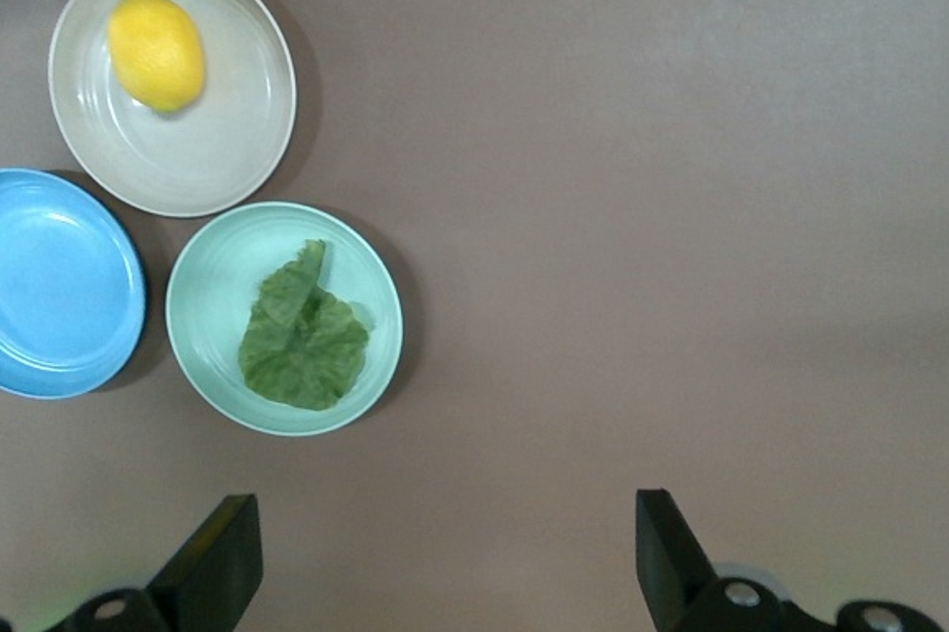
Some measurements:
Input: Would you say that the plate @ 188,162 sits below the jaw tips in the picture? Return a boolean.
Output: false
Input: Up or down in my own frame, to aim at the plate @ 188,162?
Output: up
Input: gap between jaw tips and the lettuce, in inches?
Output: 15.6in
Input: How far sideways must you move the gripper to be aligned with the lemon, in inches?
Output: left by 8.9in
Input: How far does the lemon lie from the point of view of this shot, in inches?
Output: 17.6in
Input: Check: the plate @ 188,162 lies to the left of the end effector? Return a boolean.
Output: true
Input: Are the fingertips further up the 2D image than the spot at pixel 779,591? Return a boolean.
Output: true
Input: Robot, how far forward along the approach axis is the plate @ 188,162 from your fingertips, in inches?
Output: 14.5in
